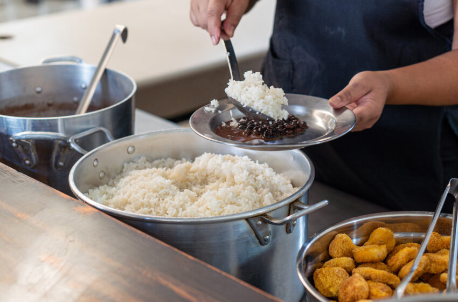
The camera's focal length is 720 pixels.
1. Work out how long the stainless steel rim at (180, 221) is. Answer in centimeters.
around 28.2 centimetres
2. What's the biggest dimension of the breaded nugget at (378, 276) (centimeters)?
around 5.5 centimetres
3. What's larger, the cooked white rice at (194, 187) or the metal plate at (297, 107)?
the cooked white rice
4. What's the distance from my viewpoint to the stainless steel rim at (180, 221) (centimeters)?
around 86.4 centimetres
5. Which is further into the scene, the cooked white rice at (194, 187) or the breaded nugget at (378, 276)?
the cooked white rice
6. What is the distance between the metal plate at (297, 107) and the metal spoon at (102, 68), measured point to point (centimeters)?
around 36.0 centimetres
